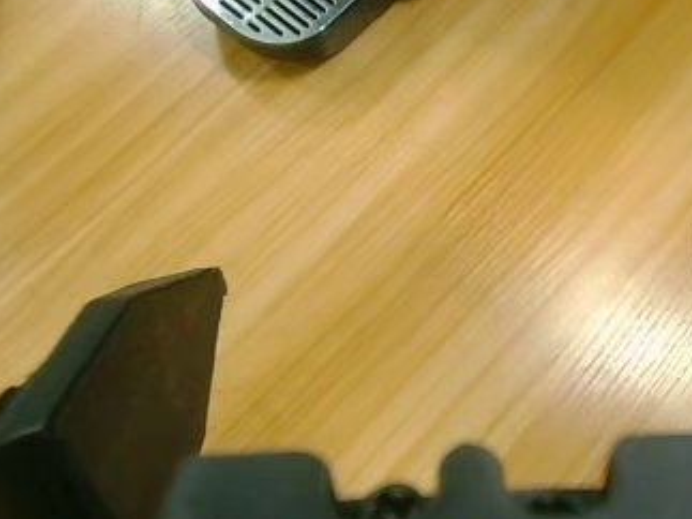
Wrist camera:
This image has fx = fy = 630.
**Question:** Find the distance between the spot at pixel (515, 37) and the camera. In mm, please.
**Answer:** 348 mm

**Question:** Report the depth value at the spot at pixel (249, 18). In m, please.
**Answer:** 0.337 m

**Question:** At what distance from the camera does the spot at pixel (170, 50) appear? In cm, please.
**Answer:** 36.7 cm

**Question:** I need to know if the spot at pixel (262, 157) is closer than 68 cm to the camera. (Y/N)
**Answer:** Y

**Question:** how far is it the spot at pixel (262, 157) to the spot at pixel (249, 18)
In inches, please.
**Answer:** 2.6 in

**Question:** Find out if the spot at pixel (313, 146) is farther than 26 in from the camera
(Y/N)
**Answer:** N

